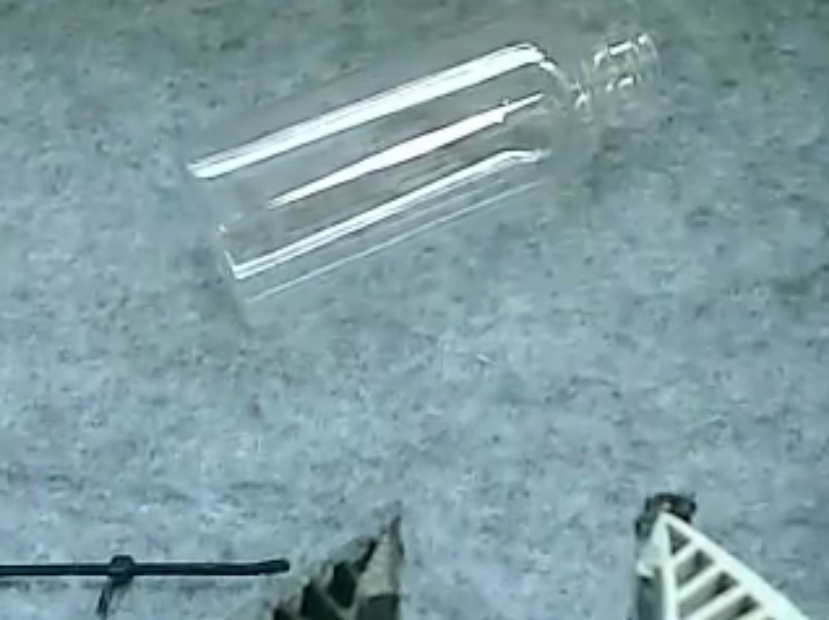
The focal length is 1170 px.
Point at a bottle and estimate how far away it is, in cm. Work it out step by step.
Pixel: (350, 168)
Opposite edges: (211, 234), (651, 37)
Apparent size = sqrt((651 - 211)^2 + (234 - 37)^2) = 482 px
Real size ≈ 12.4 cm
Depth = focal length * real size / apparent size = 1170 * 12.4 / 482 = 30.1 cm
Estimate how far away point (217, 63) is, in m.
0.317
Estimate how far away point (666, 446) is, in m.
0.240
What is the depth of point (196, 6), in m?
0.330
